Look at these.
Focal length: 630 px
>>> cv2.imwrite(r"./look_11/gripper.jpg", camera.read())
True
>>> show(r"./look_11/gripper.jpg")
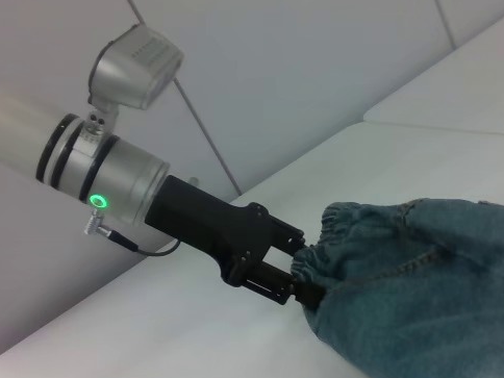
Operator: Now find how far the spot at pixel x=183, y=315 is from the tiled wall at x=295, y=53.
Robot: 15.9 inches
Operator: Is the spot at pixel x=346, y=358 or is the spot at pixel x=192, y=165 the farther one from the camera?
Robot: the spot at pixel x=192, y=165
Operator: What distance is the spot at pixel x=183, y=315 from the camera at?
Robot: 25.3 inches
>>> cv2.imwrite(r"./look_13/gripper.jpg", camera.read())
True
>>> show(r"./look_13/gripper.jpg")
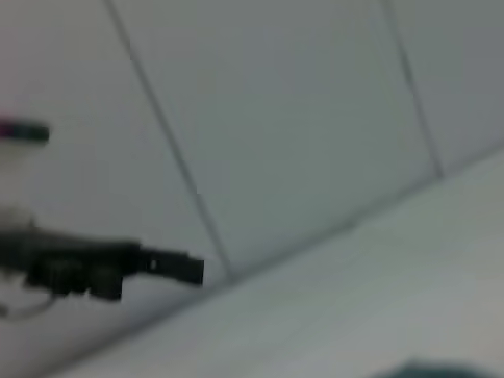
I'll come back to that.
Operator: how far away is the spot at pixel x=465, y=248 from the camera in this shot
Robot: 29.6 inches
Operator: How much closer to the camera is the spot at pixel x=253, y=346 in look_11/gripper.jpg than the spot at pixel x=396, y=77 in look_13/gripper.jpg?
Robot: 17.4 inches
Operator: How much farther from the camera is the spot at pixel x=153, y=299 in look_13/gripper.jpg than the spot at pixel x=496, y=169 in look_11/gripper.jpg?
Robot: 12.7 inches
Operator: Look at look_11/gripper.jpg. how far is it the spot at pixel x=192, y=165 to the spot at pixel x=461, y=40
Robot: 17.5 inches
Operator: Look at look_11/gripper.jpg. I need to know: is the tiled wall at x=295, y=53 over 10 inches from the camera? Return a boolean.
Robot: true
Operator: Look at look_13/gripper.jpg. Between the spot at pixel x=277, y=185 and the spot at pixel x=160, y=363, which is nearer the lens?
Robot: the spot at pixel x=160, y=363
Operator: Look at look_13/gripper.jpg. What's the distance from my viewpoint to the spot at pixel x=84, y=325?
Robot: 34.6 inches
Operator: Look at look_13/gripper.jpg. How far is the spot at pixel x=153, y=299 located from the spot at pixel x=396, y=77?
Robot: 19.4 inches
